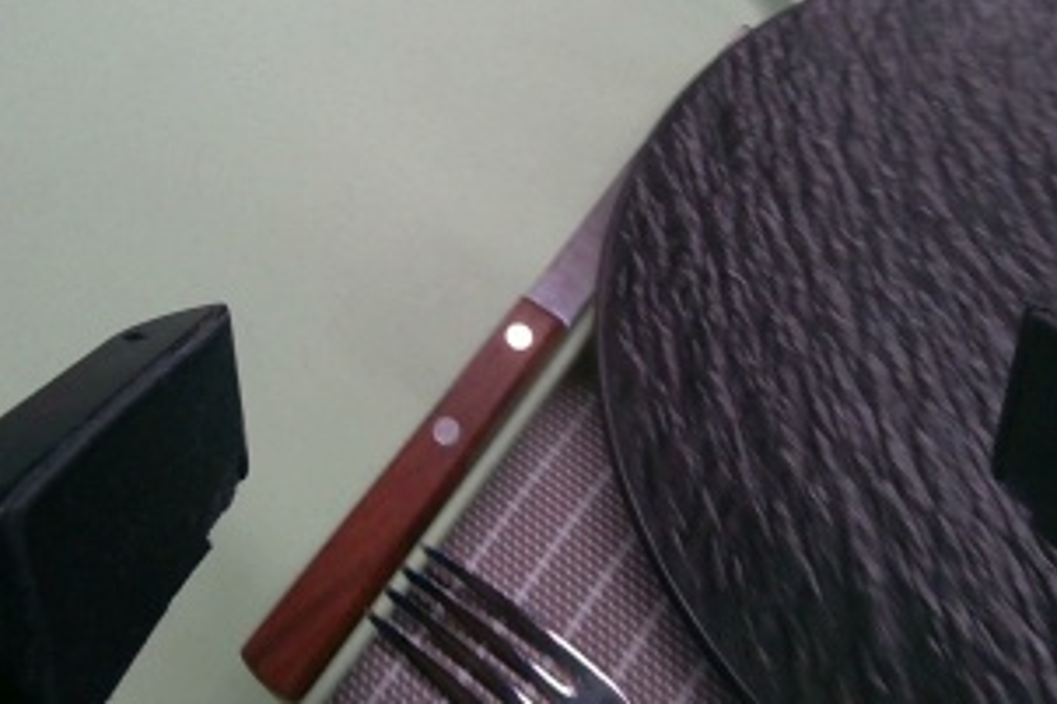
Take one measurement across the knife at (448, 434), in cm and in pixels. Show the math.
Physical size ≈ 1.4 cm
Edge pixels: (427, 418), (474, 455)
Apparent size = √((474 − 427)² + (455 − 418)²) = 60 px
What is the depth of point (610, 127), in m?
0.215
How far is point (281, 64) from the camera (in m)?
0.239
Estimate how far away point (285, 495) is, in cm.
17.8
